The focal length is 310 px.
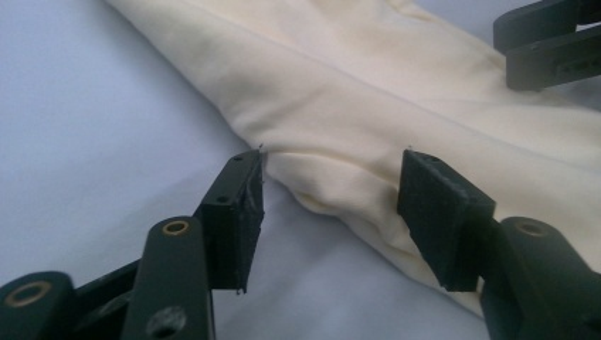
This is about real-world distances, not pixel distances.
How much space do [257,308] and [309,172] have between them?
5.2cm

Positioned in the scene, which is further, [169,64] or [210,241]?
[169,64]

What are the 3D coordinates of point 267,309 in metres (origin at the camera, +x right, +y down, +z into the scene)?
(-0.012, 0.050, 0.109)

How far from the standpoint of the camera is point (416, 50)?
0.581 feet

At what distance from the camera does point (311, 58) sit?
136mm

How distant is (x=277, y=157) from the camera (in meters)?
0.12

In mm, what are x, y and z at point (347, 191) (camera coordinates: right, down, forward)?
(17, 8, 112)

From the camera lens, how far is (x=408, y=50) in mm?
177

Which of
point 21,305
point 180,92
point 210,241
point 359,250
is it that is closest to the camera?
point 21,305

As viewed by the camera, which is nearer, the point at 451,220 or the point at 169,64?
the point at 451,220

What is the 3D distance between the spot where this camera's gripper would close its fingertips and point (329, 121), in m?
0.03

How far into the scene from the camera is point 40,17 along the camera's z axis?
160 millimetres

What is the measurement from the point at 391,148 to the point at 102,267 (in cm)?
11.6

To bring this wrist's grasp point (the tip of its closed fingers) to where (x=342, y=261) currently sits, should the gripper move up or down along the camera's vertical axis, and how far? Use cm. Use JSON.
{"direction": "down", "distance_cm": 3.5}

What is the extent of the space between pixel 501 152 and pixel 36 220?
0.18 meters

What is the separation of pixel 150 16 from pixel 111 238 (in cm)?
11.3

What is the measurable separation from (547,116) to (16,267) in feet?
0.77

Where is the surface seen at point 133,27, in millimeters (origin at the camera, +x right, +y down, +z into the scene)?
(-93, -79, 170)

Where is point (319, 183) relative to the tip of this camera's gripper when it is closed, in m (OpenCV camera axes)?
(-0.003, 0.003, 0.002)

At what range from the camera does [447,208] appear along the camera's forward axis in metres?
0.08

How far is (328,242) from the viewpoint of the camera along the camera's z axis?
126 millimetres

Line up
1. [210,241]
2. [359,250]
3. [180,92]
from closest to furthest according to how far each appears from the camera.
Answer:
[210,241]
[359,250]
[180,92]

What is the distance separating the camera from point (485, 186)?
122 mm

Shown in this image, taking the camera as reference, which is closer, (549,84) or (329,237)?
(329,237)

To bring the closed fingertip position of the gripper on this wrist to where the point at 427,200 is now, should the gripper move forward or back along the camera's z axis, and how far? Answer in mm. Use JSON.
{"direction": "back", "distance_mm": 25}

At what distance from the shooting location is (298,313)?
110 millimetres

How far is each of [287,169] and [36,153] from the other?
101 millimetres
